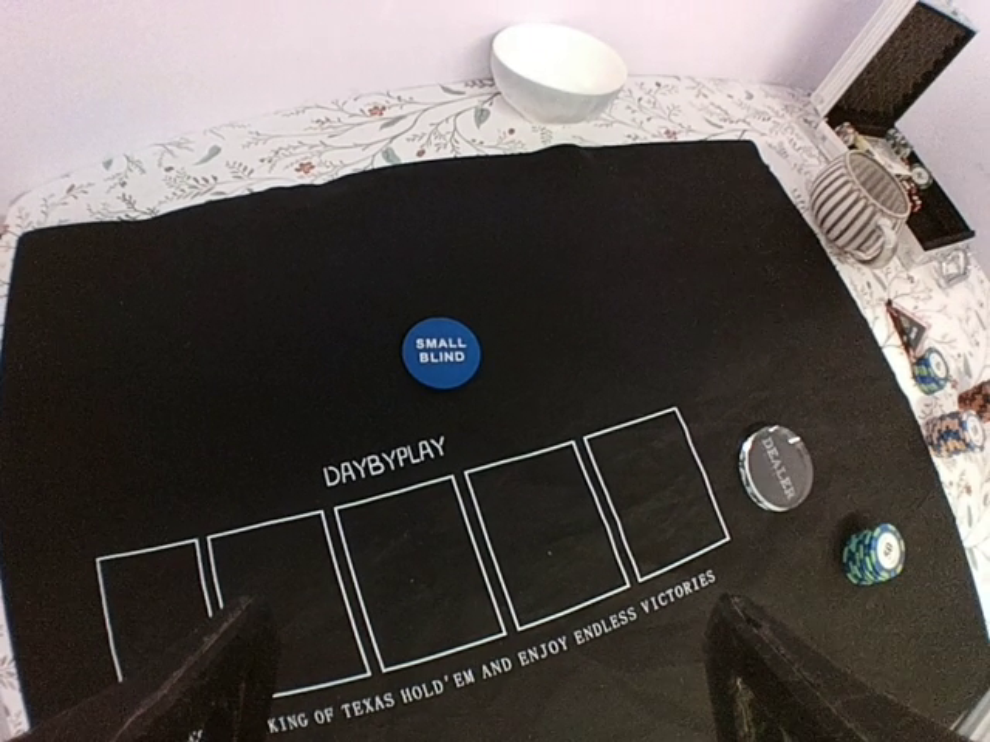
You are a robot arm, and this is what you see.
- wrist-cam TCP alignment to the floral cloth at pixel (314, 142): left 15.0 cm / up 8.3 cm
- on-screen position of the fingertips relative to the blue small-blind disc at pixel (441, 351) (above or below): below
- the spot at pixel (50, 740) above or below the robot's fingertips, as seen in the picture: below
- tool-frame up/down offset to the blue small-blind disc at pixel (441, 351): down 4.8 cm
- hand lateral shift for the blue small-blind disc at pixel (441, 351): left 3.2 cm
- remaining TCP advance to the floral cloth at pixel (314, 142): 37.8 cm
